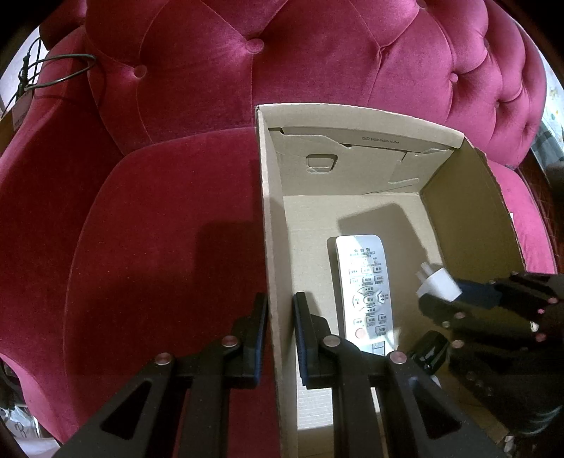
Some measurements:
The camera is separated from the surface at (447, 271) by 20.3 centimeters.
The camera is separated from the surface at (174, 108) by 26.9 centimeters.
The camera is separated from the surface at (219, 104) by 27.7 centimeters.
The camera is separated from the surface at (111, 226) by 23.2 centimeters.
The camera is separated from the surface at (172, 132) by 30.5 centimeters.
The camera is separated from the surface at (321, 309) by 19.2 centimeters.
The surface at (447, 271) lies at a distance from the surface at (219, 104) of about 39.3 centimeters.
